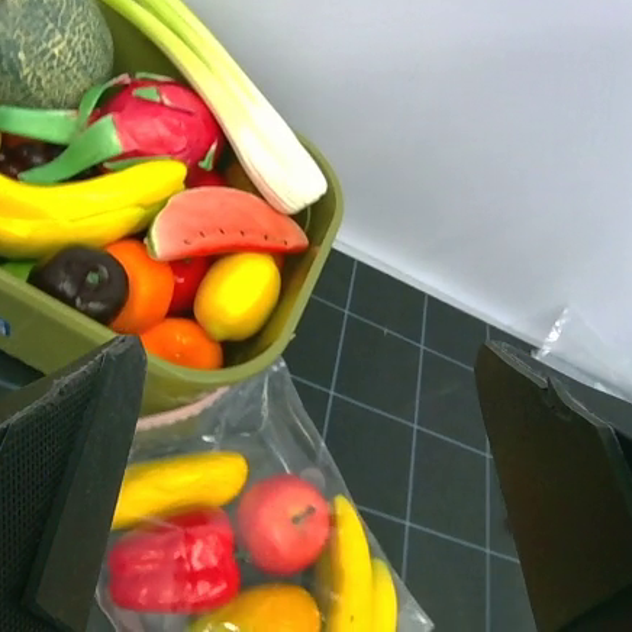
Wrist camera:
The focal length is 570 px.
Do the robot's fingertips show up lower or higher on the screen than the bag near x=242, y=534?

higher

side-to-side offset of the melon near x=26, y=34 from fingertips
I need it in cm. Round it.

21 centimetres left

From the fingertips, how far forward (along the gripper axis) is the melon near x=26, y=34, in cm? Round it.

32 centimetres

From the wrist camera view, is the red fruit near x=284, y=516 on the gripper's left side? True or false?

true

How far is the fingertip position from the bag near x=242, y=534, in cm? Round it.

35 centimetres

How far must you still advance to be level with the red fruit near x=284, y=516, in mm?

66 millimetres

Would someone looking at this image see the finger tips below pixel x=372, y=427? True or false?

false

